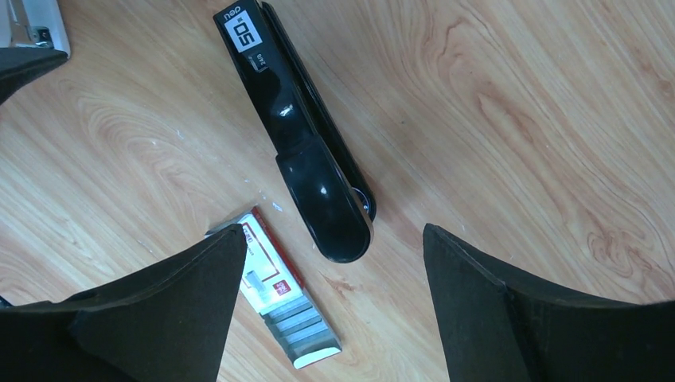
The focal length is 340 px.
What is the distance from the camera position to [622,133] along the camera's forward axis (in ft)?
0.698

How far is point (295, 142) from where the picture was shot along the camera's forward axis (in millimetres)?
166

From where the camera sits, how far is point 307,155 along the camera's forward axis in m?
0.164

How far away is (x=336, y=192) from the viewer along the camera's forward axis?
162 mm

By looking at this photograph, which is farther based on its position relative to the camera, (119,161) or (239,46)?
(119,161)

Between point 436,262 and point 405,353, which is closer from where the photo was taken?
point 436,262

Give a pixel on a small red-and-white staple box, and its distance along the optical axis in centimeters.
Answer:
(279, 295), 23.9 centimeters

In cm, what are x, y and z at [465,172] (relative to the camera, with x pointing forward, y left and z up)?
(22.3, -8.6, 1.1)

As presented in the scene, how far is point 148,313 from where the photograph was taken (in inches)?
2.83

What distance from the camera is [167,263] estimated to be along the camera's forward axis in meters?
0.096

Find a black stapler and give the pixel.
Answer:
[310,159]

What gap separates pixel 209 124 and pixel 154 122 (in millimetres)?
37

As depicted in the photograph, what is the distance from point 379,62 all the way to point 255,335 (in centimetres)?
21.7

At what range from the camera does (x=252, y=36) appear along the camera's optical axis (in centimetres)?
16.9

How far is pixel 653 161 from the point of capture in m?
0.217

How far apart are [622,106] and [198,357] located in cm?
26.3

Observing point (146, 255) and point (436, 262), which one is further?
point (146, 255)

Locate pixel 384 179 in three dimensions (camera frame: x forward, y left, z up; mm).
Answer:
(226, -34, 6)

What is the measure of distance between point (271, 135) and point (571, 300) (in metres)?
0.138
